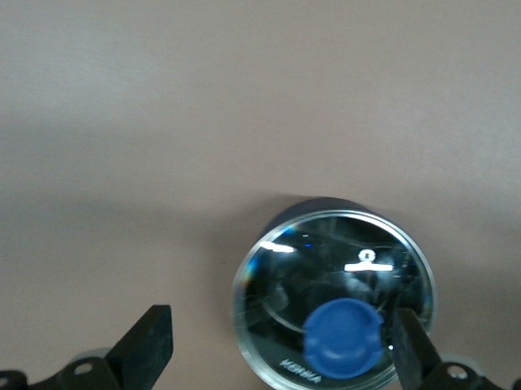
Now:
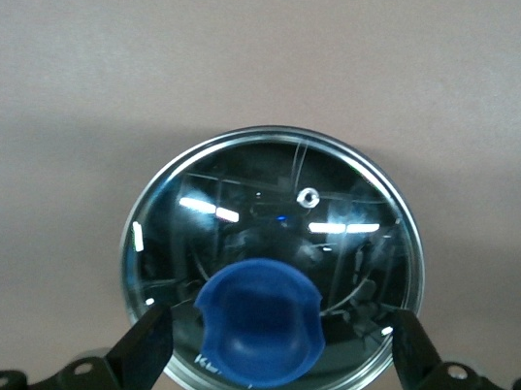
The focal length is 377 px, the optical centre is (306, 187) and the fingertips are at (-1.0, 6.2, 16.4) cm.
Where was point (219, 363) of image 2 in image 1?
[318, 363]
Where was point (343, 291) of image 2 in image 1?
[389, 316]
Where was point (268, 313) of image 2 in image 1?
[348, 332]
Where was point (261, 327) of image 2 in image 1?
[342, 340]
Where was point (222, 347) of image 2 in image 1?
[319, 354]
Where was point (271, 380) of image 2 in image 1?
[349, 374]
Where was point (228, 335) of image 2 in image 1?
[322, 346]
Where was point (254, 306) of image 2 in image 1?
[339, 328]
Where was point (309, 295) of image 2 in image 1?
[374, 321]
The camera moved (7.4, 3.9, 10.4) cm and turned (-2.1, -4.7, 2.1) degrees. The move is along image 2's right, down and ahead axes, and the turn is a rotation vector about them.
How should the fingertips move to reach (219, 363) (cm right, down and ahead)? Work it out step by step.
Same point in image 1: (318, 363)
Lens distortion: small
Without the rotation = (318, 363) rotated by (2.1, 4.7, -2.1) degrees = (355, 346)
Disparity in x = 355 - 219 = 136 px
Pixels from centre = 355 - 306 = 49 px
Depth = (focal length * move right - pixels from centre * move ahead) / disparity = (377 * 7.4 - 49 * 10.4) / 136 = (2789.8 - 509.6) / 136 = 2280.2 / 136 = 16.8 cm
Right of the camera = (x - centre x) * depth / focal length = (219 - 306) * 16.8 / 377 = -3.9 cm
Down from the camera = (y - centre y) * depth / focal length = (363 - 187) * 16.8 / 377 = 7.8 cm
From the fingertips = (right, down, depth) - fingertips = (-3.9, 7.8, 16.8) - (-1.0, 6.2, 16.4) = (-2.9, 1.6, 0.4) cm
Between the fingers? maybe
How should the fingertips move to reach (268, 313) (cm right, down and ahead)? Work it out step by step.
Same point in image 1: (348, 332)
Lens distortion: small
Without the rotation = (348, 332) rotated by (2.1, 4.7, -2.1) degrees = (384, 316)
Disparity in x = 384 - 268 = 116 px
Pixels from centre = 384 - 306 = 78 px
Depth = (focal length * move right - pixels from centre * move ahead) / disparity = (377 * 7.4 - 78 * 10.4) / 116 = (2789.8 - 811.2) / 116 = 1978.6 / 116 = 17.1 cm
Right of the camera = (x - centre x) * depth / focal length = (268 - 306) * 17.1 / 377 = -1.7 cm
Down from the camera = (y - centre y) * depth / focal length = (313 - 187) * 17.1 / 377 = 5.7 cm
From the fingertips = (right, down, depth) - fingertips = (-1.7, 5.7, 17.1) - (-1.0, 6.2, 16.4) = (-0.7, -0.5, 0.7) cm
Between the fingers? maybe
